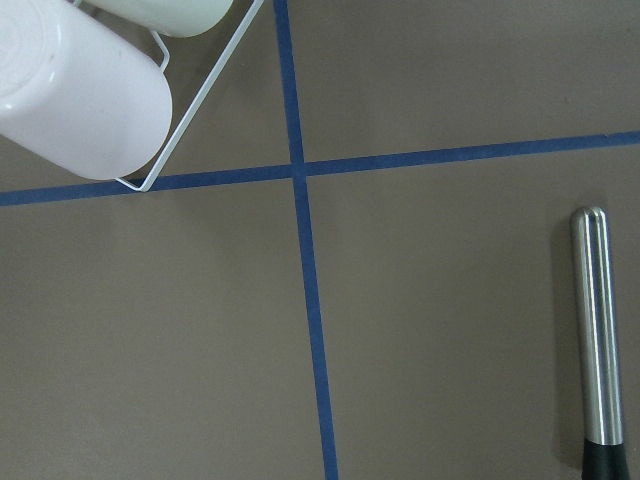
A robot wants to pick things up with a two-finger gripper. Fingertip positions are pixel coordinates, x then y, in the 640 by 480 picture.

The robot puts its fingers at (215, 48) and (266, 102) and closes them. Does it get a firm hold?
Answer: No

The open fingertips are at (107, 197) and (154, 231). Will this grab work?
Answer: No

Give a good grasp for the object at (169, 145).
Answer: [[169, 114], [199, 137]]

